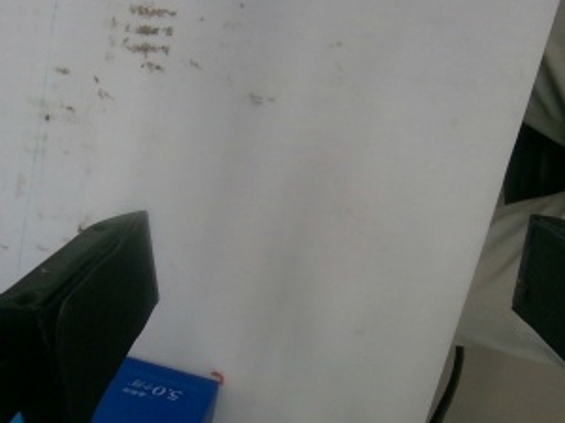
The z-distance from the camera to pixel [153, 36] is 25.7 cm.
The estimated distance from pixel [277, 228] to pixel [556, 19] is 33.8 cm.
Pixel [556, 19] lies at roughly 37.3 cm from the camera.
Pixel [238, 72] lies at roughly 25.6 cm from the camera.
